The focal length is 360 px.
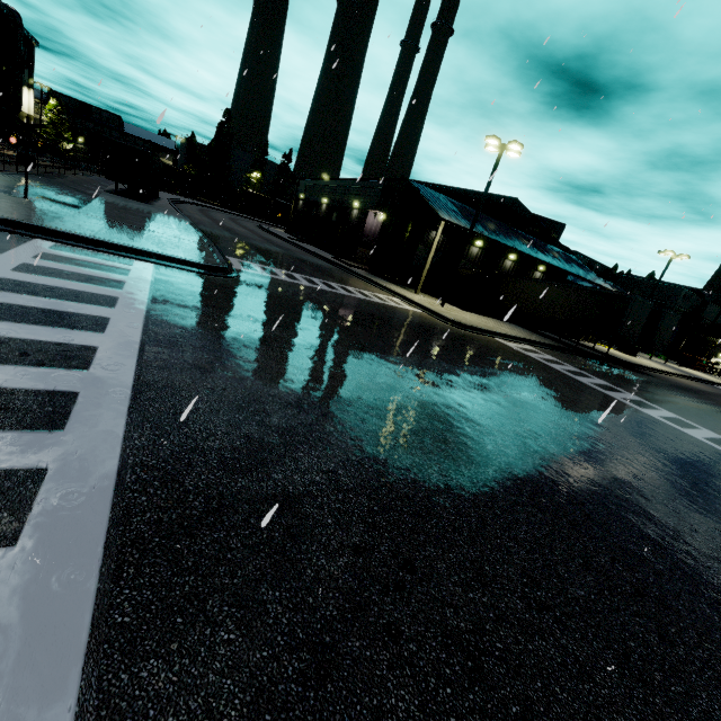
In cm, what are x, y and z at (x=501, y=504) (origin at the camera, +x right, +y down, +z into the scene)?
(189, 192, 482)

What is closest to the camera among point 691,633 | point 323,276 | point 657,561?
point 691,633

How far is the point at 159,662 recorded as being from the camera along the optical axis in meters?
2.14

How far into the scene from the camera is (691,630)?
12.2ft

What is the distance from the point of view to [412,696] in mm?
2385

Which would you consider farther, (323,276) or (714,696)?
(323,276)

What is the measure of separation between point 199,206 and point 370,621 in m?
62.2

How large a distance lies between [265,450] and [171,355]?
275 cm

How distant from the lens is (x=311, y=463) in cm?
438

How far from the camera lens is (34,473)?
10.1 feet

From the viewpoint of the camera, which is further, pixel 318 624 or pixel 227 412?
pixel 227 412

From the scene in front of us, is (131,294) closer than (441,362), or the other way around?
(131,294)

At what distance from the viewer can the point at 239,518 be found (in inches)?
130

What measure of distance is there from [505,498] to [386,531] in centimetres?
215

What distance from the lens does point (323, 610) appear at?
274 cm

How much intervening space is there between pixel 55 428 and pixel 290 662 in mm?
3177

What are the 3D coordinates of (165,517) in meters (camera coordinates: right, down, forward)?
(-1.66, 1.34, 3.07)

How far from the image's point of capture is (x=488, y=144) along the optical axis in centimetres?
2134

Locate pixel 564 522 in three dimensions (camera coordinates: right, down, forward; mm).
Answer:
(2772, 2191, 4887)

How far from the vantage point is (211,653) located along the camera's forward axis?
2264mm

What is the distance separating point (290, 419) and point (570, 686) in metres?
3.93

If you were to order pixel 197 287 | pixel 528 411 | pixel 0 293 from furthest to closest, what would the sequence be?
1. pixel 197 287
2. pixel 528 411
3. pixel 0 293

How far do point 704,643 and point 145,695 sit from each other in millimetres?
5009
